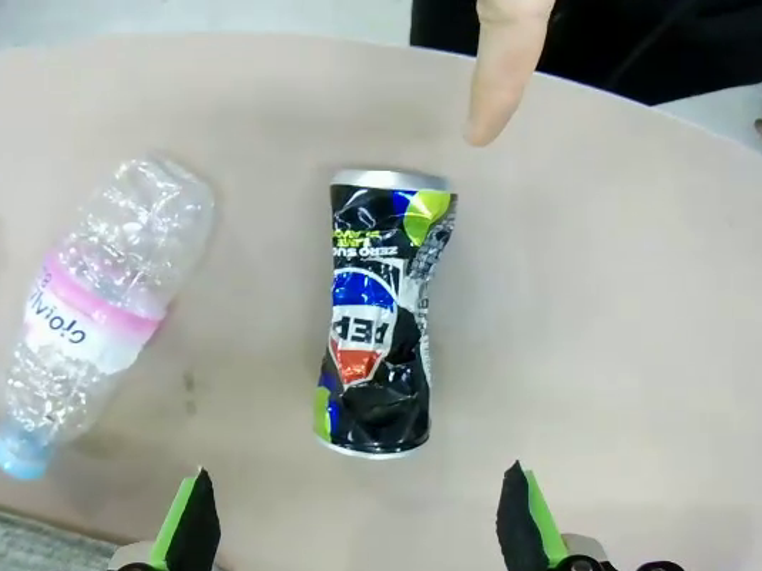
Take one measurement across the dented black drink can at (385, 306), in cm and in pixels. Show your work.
Actual size ≈ 10.9 cm
Opposite edges: (376, 456), (394, 171)
Size in pixels = sqrt((394 - 376)^2 + (456 - 171)^2) = 286 px
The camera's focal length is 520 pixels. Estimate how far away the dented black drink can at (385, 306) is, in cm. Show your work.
Distance = focal length * actual size / size in pixels = 520 * 10.9 / 286 = 19.8 cm
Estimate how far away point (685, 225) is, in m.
0.219
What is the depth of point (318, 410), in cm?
21.0
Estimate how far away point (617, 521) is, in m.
0.260
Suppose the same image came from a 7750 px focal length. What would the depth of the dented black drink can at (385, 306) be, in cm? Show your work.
Distance = focal length * actual size / size in pixels = 7750 * 10.9 / 286 = 295.4 cm
